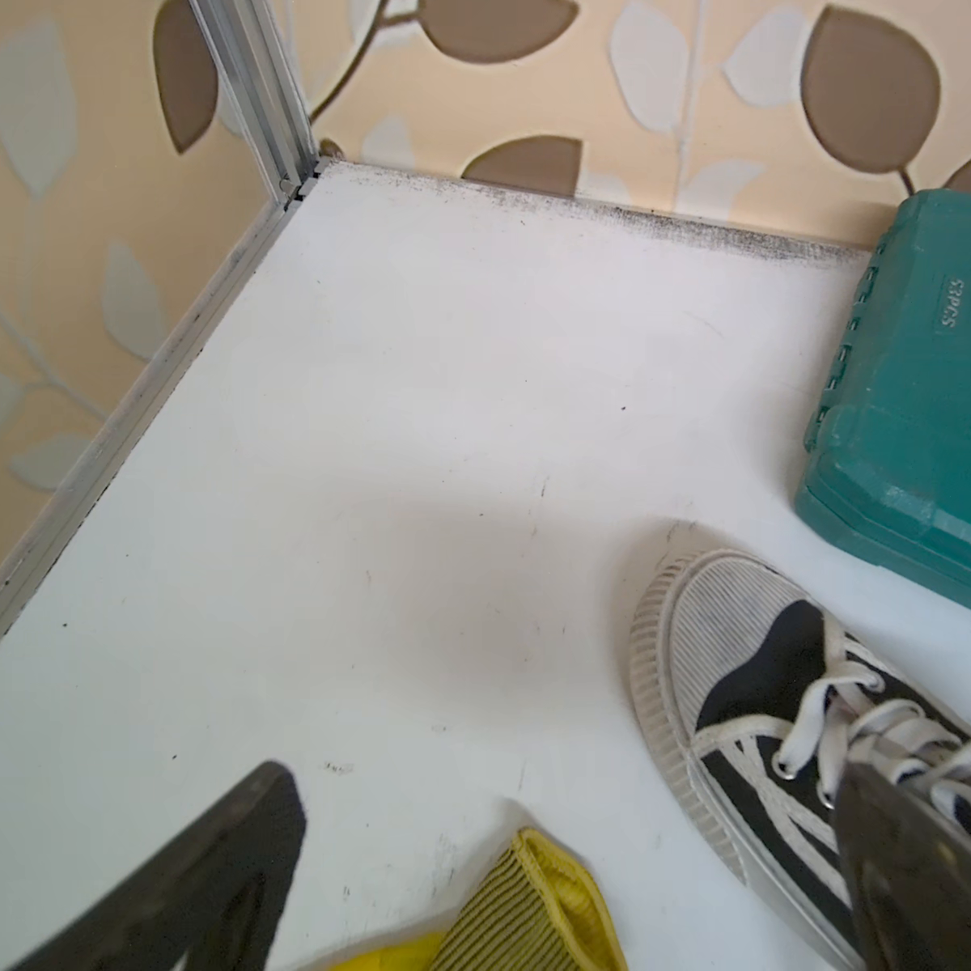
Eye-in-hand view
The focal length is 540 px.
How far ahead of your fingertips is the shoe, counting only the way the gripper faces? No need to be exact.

3 inches

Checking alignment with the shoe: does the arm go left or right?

right

